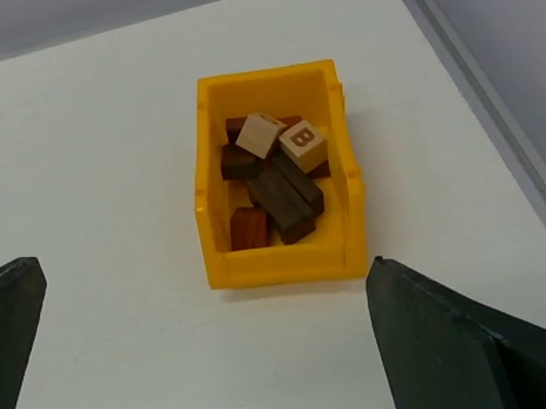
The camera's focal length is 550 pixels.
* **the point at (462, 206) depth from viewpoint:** 465 mm
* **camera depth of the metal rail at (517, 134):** 512 mm
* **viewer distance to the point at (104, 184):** 514 mm
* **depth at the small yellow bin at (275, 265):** 411 mm
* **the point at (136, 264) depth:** 464 mm
